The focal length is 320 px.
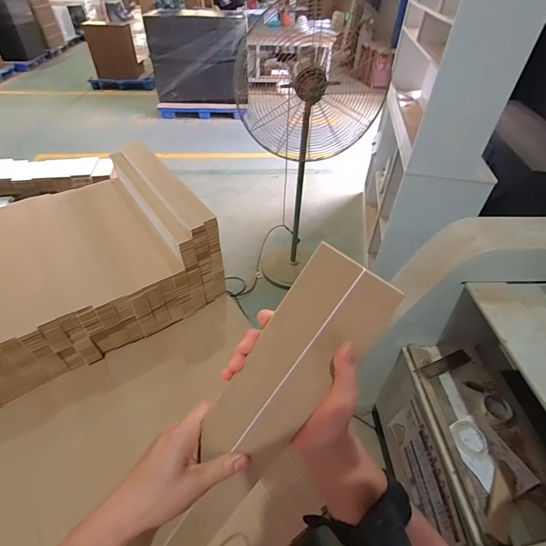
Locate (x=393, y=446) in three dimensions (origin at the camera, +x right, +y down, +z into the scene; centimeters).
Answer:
(46.1, 66.4, 124.2)

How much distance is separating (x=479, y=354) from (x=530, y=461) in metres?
0.336

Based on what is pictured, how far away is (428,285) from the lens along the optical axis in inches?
41.75

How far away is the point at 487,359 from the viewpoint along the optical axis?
1.111 meters

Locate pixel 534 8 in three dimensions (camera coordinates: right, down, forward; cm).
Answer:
(82.9, -83.8, 102.9)

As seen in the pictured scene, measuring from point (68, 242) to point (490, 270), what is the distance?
119.8cm

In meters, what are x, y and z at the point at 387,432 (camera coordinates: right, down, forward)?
(0.451, 0.627, 1.278)

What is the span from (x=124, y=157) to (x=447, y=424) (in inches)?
51.67

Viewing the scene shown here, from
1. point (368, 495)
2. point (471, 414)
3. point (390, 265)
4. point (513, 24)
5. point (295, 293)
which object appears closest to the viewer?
point (295, 293)

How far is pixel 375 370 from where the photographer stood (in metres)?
1.456

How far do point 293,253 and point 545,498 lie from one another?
1560 mm

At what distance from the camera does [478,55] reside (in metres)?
1.157

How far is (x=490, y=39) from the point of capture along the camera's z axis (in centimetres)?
111.5

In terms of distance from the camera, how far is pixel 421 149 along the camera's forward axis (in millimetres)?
1476

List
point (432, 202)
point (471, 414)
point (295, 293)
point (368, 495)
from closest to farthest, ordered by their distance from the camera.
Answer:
point (295, 293)
point (368, 495)
point (471, 414)
point (432, 202)

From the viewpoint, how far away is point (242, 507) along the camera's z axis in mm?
643

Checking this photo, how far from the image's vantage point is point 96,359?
0.863 metres

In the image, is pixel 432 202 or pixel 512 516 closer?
pixel 512 516

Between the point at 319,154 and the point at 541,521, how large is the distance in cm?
150.0

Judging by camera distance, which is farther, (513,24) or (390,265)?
(390,265)

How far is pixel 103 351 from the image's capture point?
2.860 feet

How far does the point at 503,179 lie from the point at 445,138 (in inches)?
17.29

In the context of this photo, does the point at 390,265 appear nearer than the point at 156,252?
No
